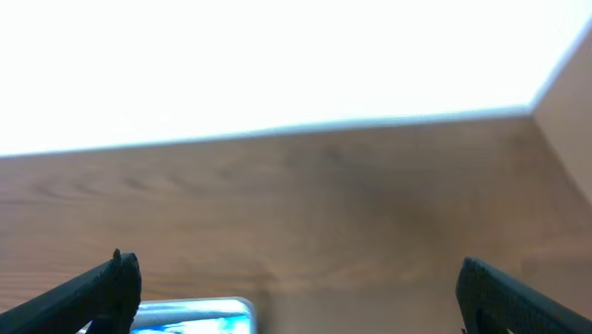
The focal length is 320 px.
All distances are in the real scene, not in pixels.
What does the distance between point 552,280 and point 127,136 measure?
2.902ft

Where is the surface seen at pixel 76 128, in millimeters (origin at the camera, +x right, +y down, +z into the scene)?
(-500, -88, 728)

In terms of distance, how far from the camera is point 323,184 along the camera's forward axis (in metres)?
0.66

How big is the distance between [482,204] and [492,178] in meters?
0.07

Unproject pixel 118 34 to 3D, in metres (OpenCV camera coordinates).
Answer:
(-0.296, -0.222, 0.531)

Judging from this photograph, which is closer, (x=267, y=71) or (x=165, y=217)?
(x=267, y=71)

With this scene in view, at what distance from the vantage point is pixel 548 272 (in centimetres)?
53.0

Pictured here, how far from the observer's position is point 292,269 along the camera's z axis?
56.0cm

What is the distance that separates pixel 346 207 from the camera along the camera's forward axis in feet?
2.05

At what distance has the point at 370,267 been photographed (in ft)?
1.82

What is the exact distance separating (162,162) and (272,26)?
394 millimetres

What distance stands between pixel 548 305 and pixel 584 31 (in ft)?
2.28

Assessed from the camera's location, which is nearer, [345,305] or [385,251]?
[345,305]

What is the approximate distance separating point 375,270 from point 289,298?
0.15m

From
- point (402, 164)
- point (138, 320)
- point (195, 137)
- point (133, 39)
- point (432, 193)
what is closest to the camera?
point (138, 320)

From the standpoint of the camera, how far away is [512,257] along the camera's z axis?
547 mm

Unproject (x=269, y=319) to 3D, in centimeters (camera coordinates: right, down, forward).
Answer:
(-4.2, 24.4, 51.5)

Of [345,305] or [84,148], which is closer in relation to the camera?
[345,305]

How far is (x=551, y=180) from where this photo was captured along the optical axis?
0.63 meters

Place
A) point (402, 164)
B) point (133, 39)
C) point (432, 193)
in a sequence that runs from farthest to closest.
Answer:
point (402, 164), point (432, 193), point (133, 39)

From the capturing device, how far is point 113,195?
673mm

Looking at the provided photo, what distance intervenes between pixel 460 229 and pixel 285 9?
0.49 metres

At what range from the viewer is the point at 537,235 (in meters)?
0.57
